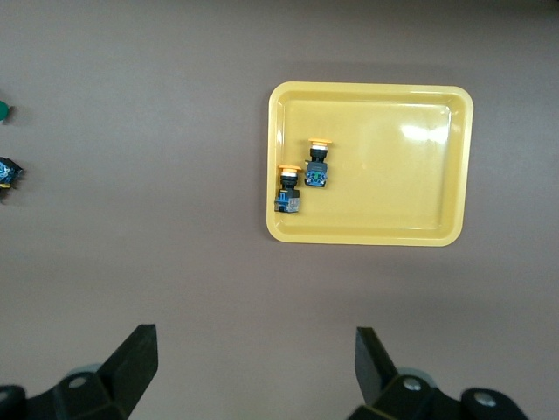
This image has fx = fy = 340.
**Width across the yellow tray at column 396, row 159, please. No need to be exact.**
It's about 33 cm across.

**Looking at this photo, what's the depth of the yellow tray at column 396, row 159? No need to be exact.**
The depth is 58 cm.

